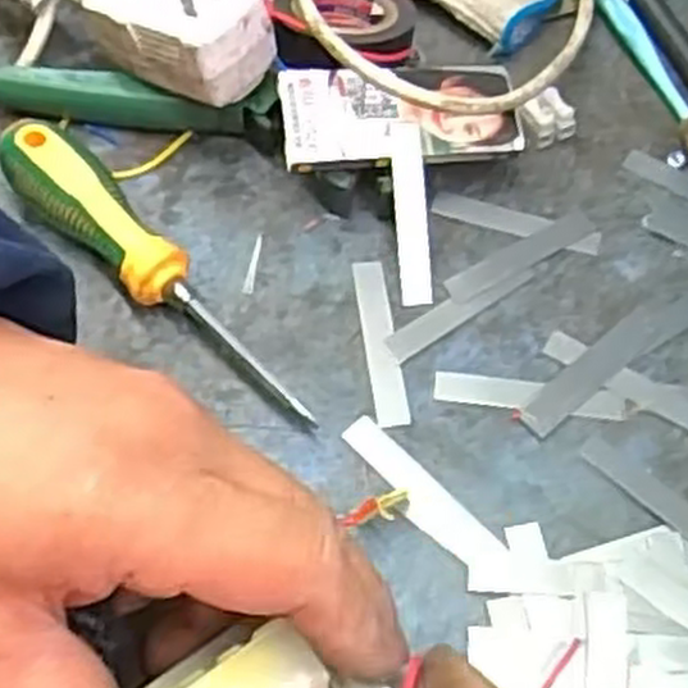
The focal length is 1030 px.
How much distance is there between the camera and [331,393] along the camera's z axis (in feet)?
1.160

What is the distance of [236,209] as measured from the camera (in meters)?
0.395

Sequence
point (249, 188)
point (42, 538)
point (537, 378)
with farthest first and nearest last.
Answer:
point (249, 188) → point (537, 378) → point (42, 538)

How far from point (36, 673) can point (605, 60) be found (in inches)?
13.21

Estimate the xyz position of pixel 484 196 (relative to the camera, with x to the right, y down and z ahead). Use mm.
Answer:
(55, -58, 401)

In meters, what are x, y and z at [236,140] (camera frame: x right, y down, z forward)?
(-0.043, -0.082, 0.413)

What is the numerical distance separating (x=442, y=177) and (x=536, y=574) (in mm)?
160

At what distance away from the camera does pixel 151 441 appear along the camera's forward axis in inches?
9.13

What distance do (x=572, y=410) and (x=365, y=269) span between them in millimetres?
91

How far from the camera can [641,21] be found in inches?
17.22

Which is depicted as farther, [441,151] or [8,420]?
[441,151]

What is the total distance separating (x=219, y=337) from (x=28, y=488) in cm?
14.2

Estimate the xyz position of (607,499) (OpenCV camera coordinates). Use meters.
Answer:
(0.086, 0.051, 0.338)

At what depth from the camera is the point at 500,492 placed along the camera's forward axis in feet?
1.112

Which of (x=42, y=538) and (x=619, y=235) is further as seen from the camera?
(x=619, y=235)

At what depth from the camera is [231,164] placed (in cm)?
40.7

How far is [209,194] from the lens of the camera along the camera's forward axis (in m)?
0.399

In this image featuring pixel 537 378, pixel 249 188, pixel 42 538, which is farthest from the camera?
pixel 249 188

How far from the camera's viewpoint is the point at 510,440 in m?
0.348

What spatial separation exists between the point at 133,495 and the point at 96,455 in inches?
0.47

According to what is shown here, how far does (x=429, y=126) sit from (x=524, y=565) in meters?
0.161

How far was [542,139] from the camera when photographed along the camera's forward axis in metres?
0.411

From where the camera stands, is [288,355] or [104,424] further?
[288,355]
